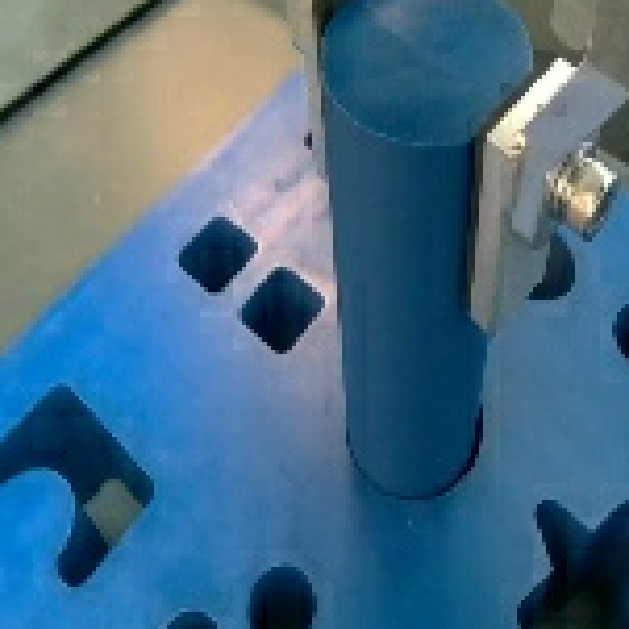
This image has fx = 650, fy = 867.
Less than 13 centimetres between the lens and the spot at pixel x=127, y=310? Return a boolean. false
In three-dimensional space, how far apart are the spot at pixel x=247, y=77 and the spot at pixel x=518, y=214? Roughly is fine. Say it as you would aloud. twenty-eight centimetres
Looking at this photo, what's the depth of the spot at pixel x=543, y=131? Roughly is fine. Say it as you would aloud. ten centimetres
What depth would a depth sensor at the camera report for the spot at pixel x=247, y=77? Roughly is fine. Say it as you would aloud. thirty-seven centimetres
